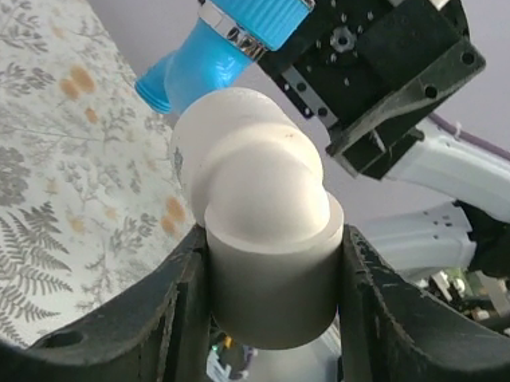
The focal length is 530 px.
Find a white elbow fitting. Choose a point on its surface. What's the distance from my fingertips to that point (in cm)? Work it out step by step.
Where the fingertips would meet: at (277, 238), depth ~ 14.9 cm
White elbow fitting: at (247, 168), depth ~ 12.3 cm
Ahead = object depth - fingertip depth = 12.3 - 14.9 = -2.6 cm
Right of the fingertips ~ -0.7 cm
Down from the fingertips ~ -2.0 cm
Total distance = sqrt(ahead**2 + right**2 + down**2) = sqrt((-2.6)**2 + (-0.7)**2 + (-2.0)**2) = 3.4 cm
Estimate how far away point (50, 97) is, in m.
0.572
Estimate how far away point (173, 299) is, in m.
0.095
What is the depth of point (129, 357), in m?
0.064
